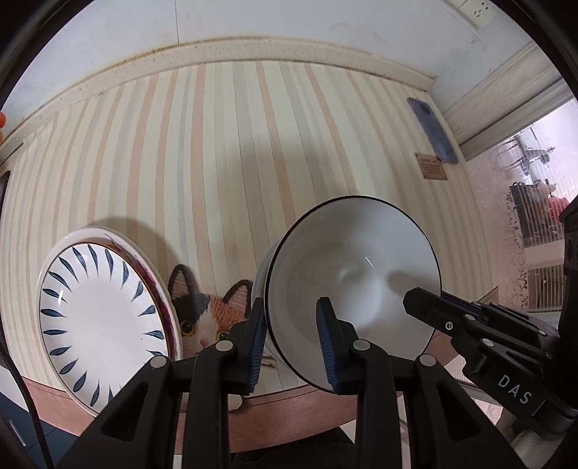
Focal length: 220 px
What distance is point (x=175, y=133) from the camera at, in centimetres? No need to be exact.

Approximately 22 cm

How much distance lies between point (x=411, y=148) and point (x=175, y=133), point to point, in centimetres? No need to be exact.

Approximately 36 cm

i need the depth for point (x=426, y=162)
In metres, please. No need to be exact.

Approximately 0.31 m

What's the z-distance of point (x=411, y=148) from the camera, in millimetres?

Approximately 305 mm

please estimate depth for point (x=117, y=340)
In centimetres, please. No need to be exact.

Approximately 16 cm

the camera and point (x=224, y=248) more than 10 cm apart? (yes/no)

Yes

